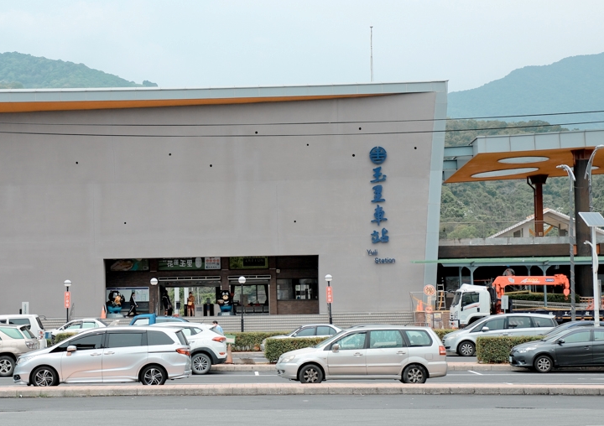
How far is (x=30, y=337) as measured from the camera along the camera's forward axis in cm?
2589

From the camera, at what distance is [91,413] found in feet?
51.2

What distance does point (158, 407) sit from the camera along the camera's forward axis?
16424mm

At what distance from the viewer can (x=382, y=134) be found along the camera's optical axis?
51.0 metres

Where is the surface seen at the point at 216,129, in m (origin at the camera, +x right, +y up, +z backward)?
(-5.34, 5.17, -50.58)

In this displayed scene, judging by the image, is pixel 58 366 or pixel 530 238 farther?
pixel 530 238

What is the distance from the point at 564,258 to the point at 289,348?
32.9 meters

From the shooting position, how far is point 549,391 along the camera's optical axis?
63.6ft

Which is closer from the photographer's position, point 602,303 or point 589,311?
point 589,311

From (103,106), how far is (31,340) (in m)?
26.5

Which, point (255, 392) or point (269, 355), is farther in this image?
point (269, 355)

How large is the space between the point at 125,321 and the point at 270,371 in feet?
55.2

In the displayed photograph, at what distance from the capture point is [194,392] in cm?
1868

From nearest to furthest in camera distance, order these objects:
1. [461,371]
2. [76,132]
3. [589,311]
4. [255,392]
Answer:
[255,392], [461,371], [589,311], [76,132]

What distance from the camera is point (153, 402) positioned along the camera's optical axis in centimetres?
1748

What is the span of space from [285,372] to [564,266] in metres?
45.2

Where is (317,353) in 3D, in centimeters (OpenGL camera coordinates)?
(40, -363, -2098)

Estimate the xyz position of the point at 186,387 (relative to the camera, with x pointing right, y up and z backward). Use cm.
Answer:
(-267, -405, -1863)

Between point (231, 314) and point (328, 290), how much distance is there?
9456mm

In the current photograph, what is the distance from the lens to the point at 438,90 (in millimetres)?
50664

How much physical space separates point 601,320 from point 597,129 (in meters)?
18.9

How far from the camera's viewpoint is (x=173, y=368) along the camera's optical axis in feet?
65.7

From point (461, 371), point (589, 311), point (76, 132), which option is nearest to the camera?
point (461, 371)
